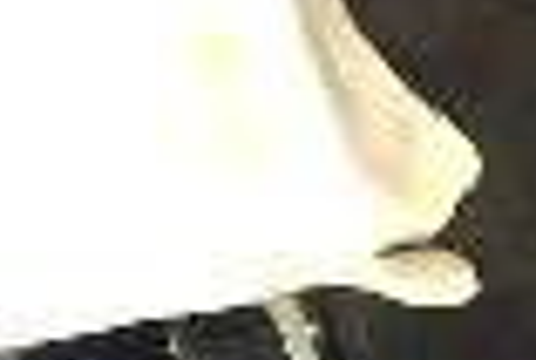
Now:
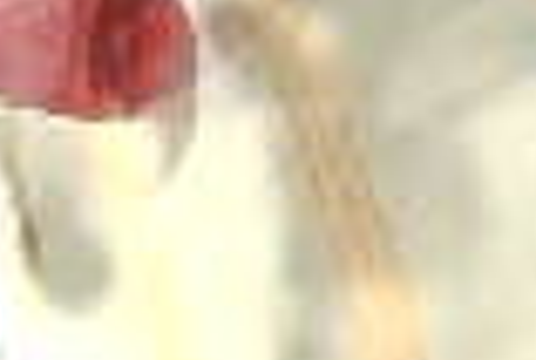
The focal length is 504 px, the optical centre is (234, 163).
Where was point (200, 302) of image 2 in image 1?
out of view
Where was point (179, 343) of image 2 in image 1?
out of view
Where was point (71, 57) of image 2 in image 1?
out of view
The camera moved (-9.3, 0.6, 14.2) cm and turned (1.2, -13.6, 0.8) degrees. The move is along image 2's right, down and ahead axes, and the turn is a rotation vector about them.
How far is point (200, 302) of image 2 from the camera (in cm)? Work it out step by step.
In image 1: out of view, so can't triangulate
Depth by eye ~ 14.1 cm
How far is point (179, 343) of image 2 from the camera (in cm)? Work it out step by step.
In image 1: out of view, so can't triangulate
Depth by eye ~ 14.5 cm
